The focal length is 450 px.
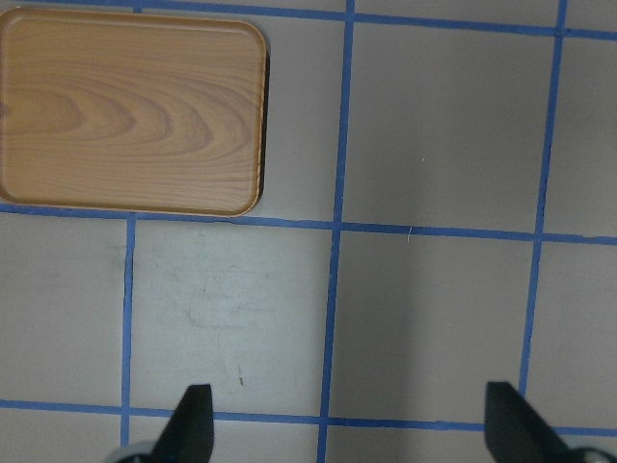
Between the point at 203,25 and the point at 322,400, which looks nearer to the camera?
the point at 203,25

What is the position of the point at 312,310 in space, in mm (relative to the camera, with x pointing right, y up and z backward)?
(0, -95, -535)

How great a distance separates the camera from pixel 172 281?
0.530 meters

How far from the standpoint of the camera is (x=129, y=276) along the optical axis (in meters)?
0.528

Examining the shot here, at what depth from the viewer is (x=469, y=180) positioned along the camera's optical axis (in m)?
0.526

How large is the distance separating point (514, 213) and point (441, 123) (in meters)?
0.138

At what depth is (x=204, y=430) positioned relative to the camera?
137mm

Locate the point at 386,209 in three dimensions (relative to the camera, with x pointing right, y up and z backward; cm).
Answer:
(8.7, 2.5, -52.7)

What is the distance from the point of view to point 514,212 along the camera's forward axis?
1.739 ft

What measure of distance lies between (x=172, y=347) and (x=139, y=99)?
293mm

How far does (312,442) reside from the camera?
1.794 ft

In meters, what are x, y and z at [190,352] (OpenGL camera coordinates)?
(-0.147, -0.147, -0.536)

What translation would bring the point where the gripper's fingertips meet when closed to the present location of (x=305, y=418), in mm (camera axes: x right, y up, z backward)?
(-21, -170, -384)

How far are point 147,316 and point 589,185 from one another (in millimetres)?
550

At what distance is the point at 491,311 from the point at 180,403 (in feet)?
1.579

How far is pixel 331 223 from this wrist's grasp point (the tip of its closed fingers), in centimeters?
37.3

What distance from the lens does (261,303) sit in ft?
1.750

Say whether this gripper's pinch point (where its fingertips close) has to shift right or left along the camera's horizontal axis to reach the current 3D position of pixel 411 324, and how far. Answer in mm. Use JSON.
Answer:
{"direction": "right", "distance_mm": 107}

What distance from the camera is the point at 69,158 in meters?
0.516

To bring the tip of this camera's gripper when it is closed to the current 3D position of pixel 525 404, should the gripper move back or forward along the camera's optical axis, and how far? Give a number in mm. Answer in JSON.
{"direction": "back", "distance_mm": 31}

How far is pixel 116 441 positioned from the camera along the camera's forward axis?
0.543 meters

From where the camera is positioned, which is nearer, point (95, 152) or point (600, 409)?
point (95, 152)

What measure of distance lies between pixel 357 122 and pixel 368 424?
36.6cm

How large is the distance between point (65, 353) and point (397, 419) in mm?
410
